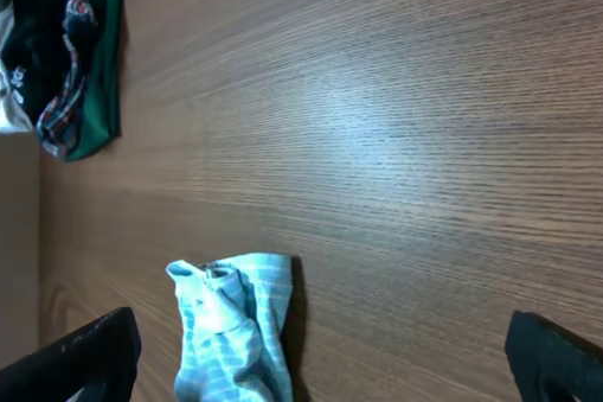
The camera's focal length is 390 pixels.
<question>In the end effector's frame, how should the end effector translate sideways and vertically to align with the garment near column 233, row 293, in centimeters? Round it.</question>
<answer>left by 8, then down by 13</answer>
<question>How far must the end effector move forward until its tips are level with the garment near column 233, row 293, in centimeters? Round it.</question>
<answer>16</answer>
